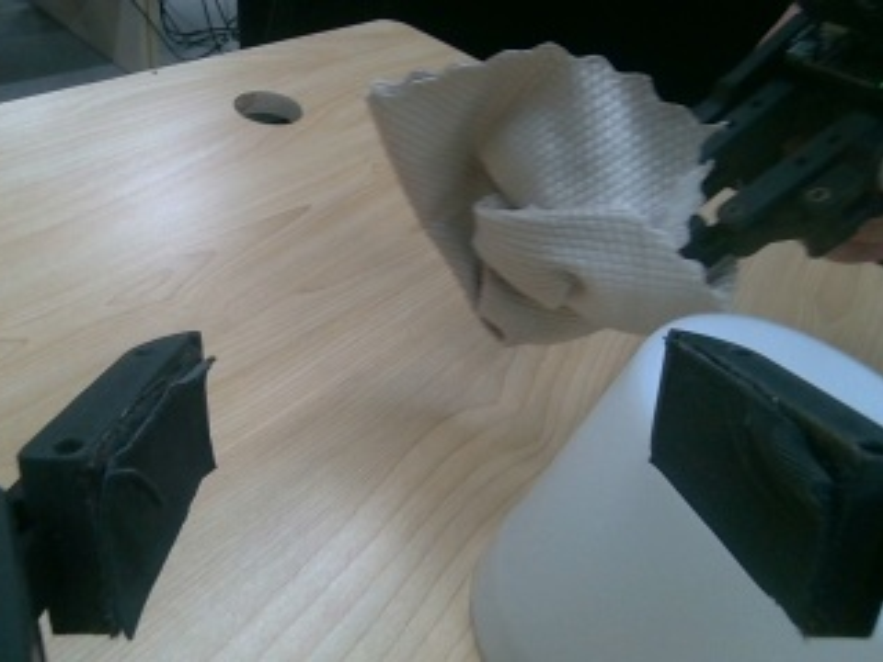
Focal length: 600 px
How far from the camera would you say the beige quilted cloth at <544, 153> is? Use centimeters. That's 19.5 centimeters.
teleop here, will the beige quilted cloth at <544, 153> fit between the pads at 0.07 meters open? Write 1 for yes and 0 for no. 0
